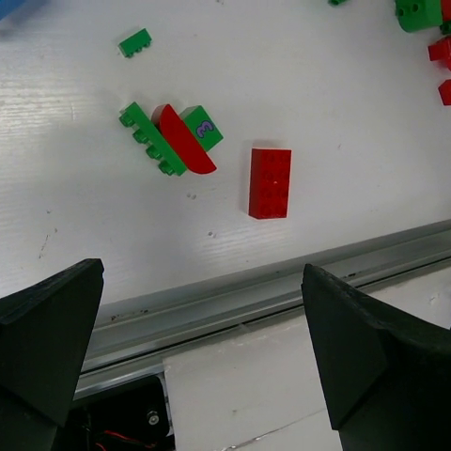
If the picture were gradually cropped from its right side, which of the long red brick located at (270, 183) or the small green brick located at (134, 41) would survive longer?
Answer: the small green brick
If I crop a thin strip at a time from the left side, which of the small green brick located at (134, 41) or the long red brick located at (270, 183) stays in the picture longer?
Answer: the long red brick
